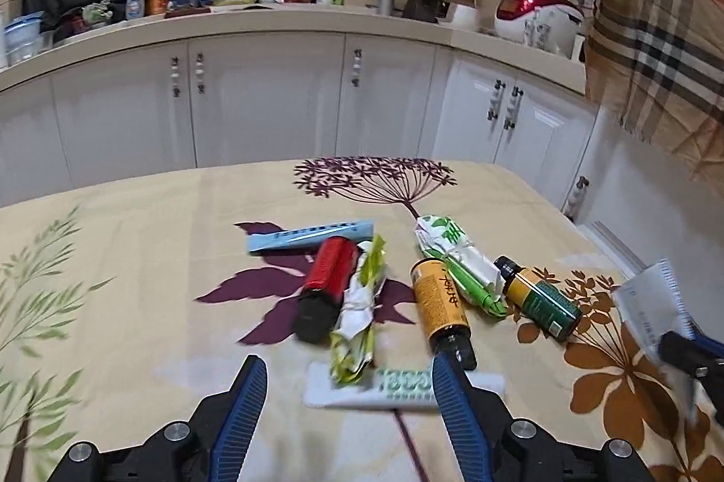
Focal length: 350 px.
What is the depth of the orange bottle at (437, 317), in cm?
18.6
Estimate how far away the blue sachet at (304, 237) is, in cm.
24.1
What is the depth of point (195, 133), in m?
0.89
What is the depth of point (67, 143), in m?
0.74
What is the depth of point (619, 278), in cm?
24.7
